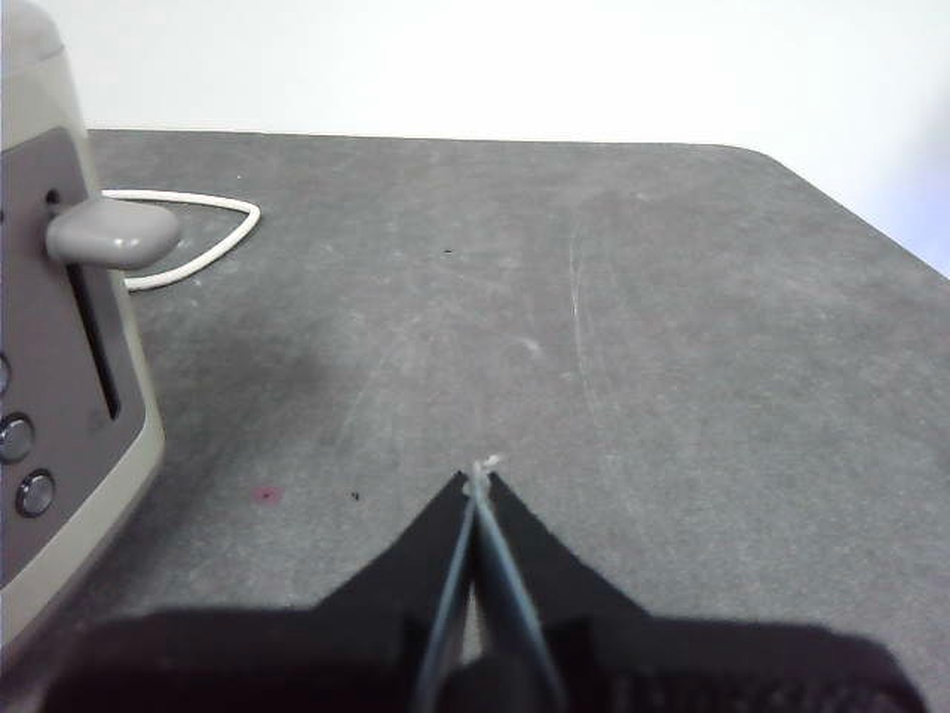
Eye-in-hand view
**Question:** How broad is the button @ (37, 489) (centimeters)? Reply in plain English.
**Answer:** Close to 1.1 centimeters.

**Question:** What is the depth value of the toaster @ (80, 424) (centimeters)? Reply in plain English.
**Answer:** Approximately 21.0 centimeters.

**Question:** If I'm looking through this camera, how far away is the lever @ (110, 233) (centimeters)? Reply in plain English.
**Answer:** The camera is 18.6 centimeters from the lever @ (110, 233).

